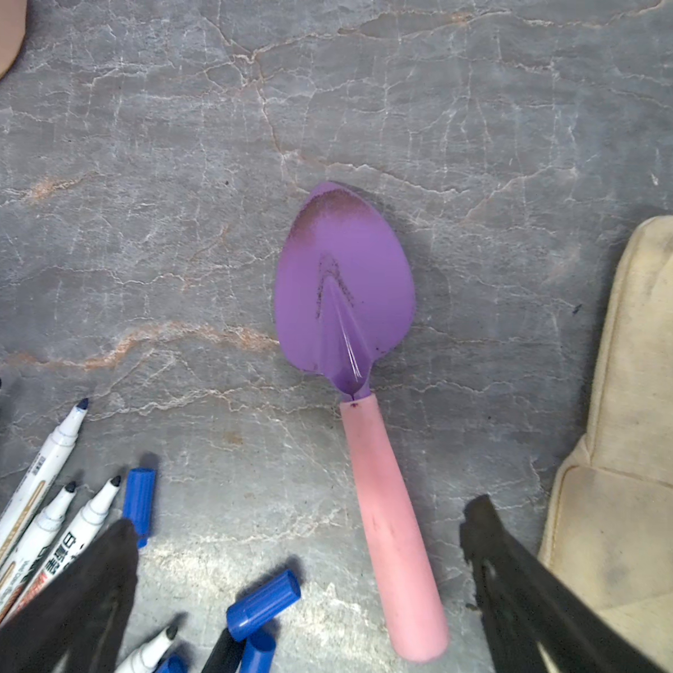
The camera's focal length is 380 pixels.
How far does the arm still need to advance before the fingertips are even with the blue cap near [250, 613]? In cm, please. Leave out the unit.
3.7
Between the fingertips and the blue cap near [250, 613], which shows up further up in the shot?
the fingertips
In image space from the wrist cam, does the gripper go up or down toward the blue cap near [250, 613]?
down
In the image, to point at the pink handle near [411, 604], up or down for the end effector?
down
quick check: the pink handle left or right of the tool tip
right
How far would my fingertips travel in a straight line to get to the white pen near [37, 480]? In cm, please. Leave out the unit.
17.3
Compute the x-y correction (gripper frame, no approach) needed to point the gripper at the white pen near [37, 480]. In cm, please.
left: 13.7, then down: 6.9
